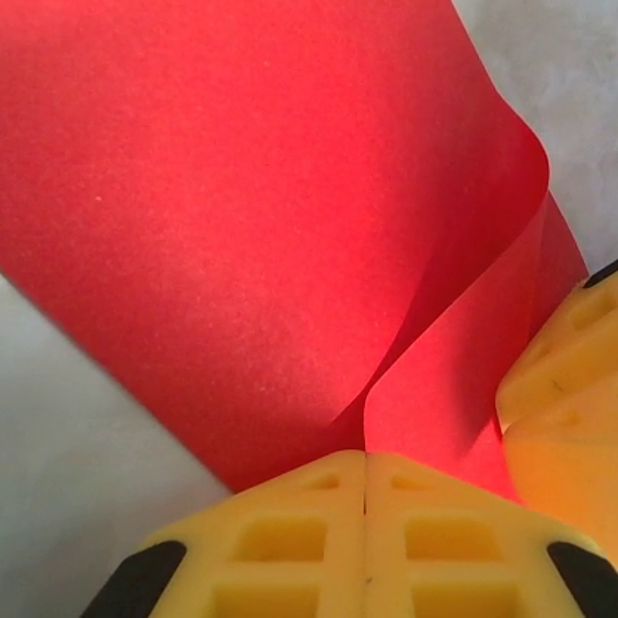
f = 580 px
how far ahead along the gripper direction is the red paper located at 221,130

1.4 cm

I'm trying to aim at the red paper located at 221,130 — tell me the sideways and up/down shift.

Left 2.1 cm, up 5.3 cm

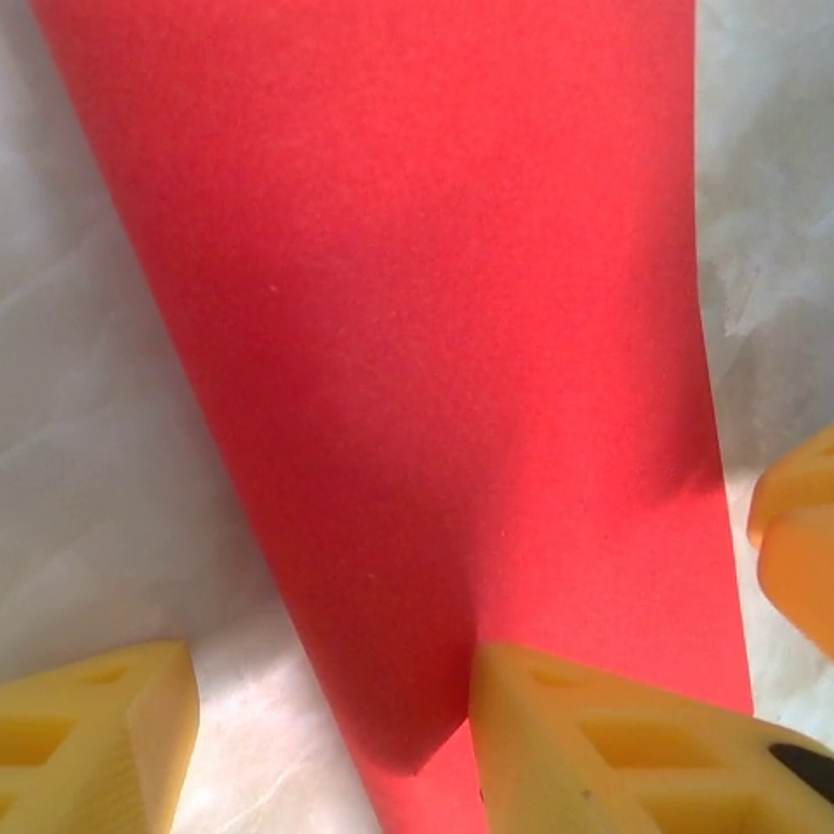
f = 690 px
how far ahead along the gripper direction is the red paper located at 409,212

2.3 cm

I'm trying to aim at the red paper — tell me the sideways and up/down shift.

Right 1.0 cm, up 5.7 cm

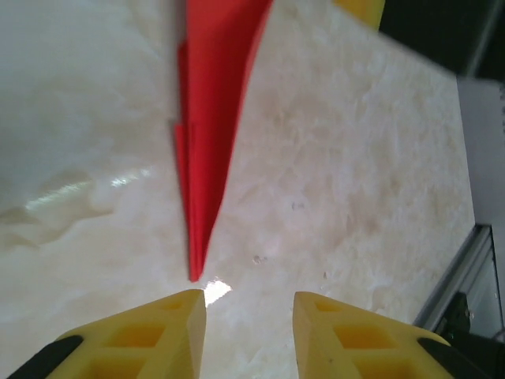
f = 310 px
how far ahead along the gripper direction is the red paper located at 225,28

15.5 cm

I'm trying to aim at the red paper — tell me the sideways and up/down shift.

Left 1.6 cm, up 8.0 cm

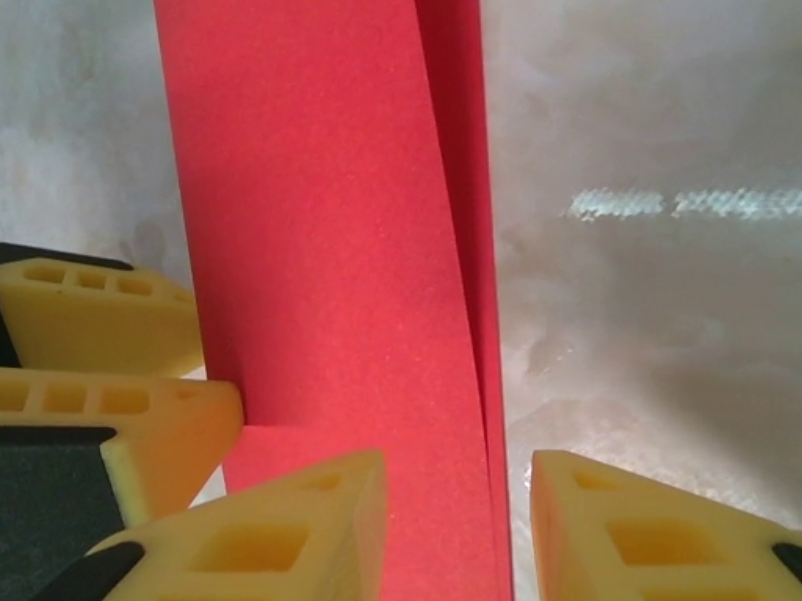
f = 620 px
how far ahead along the gripper direction is the red sheet located at 315,193

5.7 cm

I'm trying to aim at the red sheet located at 315,193 — tell me the sideways and up/down shift.

Left 3.1 cm, up 2.5 cm

